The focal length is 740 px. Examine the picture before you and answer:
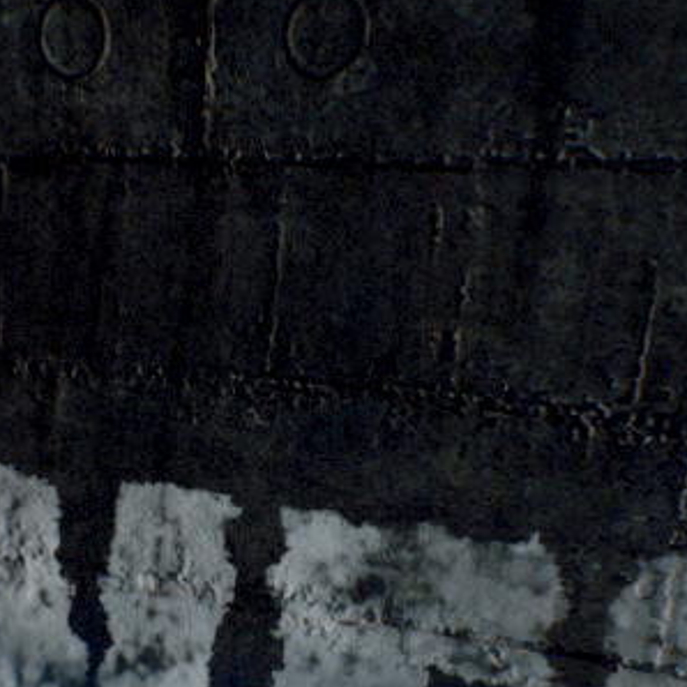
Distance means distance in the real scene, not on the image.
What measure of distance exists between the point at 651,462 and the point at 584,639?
27cm

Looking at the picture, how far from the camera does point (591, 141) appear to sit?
1.08m

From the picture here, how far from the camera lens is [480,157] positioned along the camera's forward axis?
110 centimetres

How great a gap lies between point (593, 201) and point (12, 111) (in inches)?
34.7

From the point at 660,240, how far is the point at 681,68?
21 centimetres

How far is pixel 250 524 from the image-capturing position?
3.70 ft

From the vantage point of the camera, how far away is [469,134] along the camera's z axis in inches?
43.0

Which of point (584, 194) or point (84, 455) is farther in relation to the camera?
point (84, 455)

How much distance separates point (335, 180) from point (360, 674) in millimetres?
743

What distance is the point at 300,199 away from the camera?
3.70 ft

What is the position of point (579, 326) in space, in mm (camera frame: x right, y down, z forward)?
(315, -15, 1087)

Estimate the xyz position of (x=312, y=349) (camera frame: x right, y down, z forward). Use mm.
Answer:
(-53, 14, 1129)

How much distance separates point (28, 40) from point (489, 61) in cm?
69

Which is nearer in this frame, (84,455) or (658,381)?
(658,381)

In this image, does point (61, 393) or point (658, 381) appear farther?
point (61, 393)

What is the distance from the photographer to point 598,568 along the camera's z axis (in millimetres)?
1072

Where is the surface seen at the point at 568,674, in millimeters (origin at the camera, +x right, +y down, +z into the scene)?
(317, 479, 1068)

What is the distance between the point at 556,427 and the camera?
3.57ft

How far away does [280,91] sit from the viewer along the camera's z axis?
1114 mm

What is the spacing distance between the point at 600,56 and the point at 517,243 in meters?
0.25

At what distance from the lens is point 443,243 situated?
1106 mm
